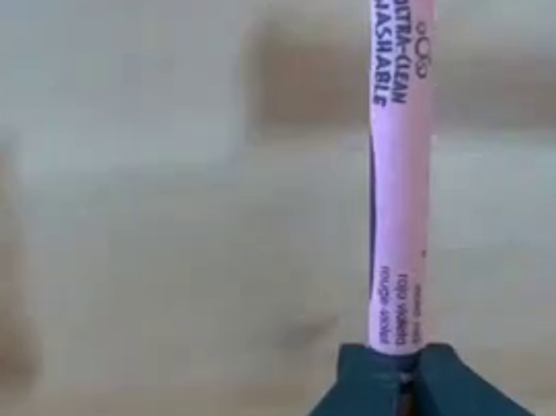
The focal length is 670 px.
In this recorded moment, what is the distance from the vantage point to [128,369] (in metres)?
0.127

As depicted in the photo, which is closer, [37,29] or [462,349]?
[37,29]

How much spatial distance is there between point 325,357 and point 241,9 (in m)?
0.068

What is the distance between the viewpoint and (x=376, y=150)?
0.309ft

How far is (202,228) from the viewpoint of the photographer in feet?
0.411

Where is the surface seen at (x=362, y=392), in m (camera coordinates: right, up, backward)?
(0.011, -0.024, -0.082)

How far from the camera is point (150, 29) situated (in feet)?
0.388

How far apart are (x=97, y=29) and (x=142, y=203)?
30 mm

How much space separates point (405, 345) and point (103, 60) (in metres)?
0.069

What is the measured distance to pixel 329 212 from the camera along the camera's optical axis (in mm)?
129

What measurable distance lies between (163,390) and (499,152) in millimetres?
82

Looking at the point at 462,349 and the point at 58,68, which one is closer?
the point at 58,68

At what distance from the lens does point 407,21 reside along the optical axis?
0.091 m

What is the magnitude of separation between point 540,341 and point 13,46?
4.71 inches

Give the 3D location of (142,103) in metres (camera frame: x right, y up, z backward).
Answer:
(-0.023, 0.018, -0.120)

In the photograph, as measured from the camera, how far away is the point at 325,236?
0.130 meters

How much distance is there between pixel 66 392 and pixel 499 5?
11.1 centimetres

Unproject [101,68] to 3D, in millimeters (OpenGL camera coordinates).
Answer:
(-29, 23, -118)

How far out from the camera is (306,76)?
0.124 meters

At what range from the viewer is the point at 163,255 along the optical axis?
0.125 metres
